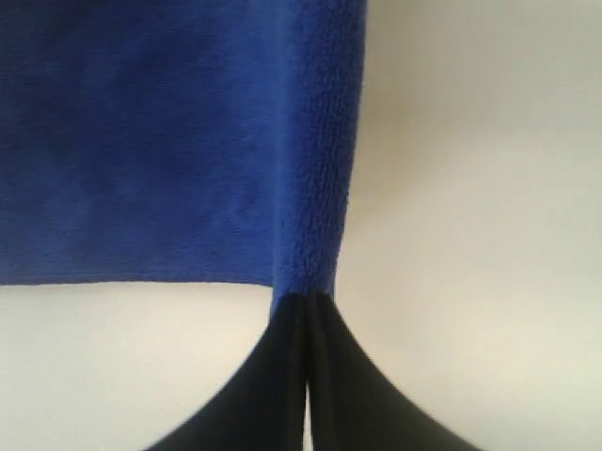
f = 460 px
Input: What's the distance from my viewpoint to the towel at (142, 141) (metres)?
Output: I'd estimate 0.176 metres.
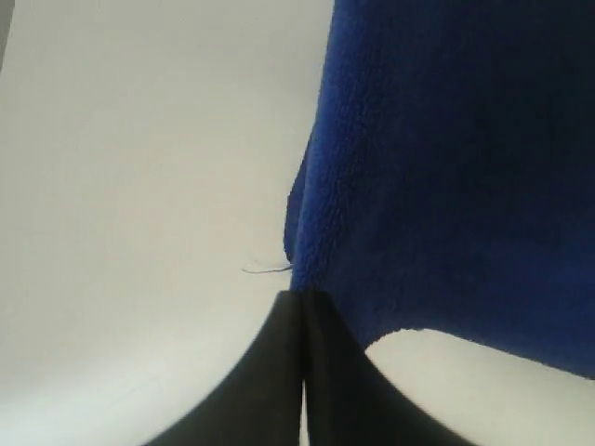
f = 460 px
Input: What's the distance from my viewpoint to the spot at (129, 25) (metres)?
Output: I'd estimate 0.326 metres.
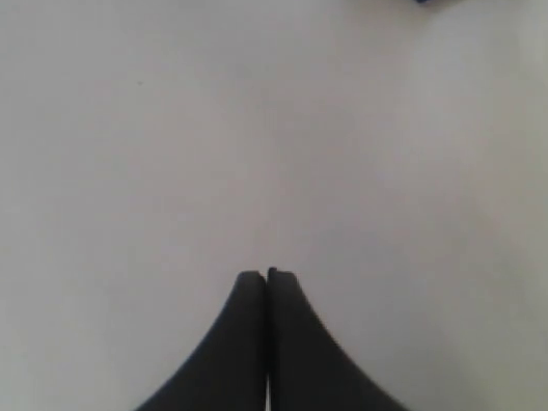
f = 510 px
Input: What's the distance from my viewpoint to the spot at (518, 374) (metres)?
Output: I'd estimate 0.234 metres.
